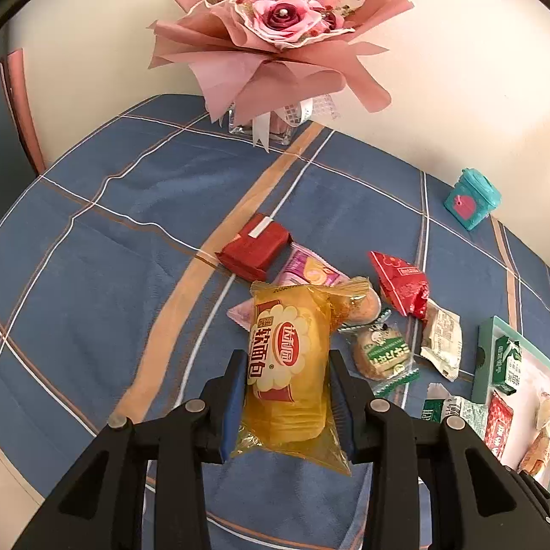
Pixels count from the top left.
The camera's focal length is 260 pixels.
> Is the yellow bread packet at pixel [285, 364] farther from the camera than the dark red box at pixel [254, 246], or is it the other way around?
the dark red box
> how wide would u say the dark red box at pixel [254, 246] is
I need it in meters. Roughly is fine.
approximately 0.04 meters
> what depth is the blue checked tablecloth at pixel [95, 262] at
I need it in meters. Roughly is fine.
approximately 0.23 meters
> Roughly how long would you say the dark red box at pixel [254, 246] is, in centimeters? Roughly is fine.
approximately 7 centimeters
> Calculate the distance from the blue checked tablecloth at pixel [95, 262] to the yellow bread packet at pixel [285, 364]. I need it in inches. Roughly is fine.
approximately 10 inches
